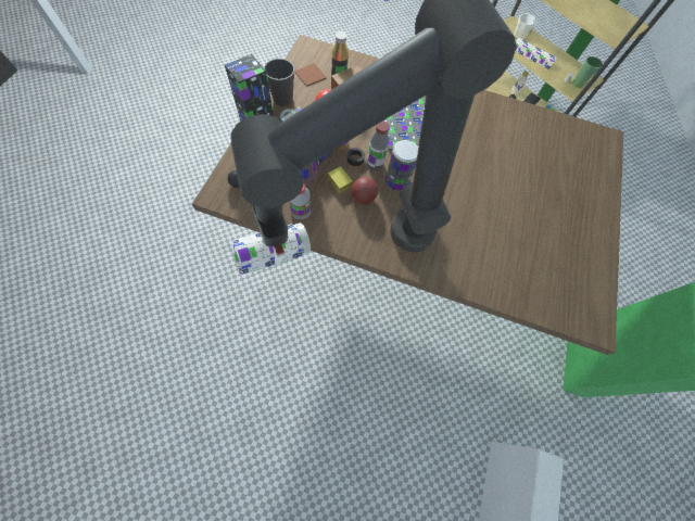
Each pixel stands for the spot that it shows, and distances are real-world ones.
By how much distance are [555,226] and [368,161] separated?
515 mm

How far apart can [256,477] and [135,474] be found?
47.2 centimetres

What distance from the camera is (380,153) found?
89.2 cm

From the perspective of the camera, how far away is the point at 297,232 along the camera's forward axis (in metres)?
0.731

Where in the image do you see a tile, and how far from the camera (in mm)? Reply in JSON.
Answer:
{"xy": [310, 74], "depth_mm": 1082}

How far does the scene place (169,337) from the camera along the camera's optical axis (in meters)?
1.605

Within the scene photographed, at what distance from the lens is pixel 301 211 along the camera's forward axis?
84.8 centimetres

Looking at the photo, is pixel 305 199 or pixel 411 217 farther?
pixel 305 199

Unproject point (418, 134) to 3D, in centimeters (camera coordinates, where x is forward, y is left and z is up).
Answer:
(99.8, -20.0, 35.6)

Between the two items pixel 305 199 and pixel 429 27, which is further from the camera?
pixel 305 199

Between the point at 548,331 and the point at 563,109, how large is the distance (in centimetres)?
214.0

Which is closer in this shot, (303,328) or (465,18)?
(465,18)

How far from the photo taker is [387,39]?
8.222ft

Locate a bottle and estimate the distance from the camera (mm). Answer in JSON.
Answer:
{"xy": [378, 147], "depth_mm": 870}

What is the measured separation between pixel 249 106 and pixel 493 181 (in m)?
0.663

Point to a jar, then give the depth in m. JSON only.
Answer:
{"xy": [263, 256], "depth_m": 0.708}

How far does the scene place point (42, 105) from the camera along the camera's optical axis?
2.083m

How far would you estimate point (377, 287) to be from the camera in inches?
69.37

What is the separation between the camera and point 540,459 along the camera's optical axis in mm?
1165

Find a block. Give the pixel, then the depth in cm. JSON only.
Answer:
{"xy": [340, 179], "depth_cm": 90.7}

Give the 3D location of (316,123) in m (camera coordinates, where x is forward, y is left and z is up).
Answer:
(0.437, 0.038, 0.169)
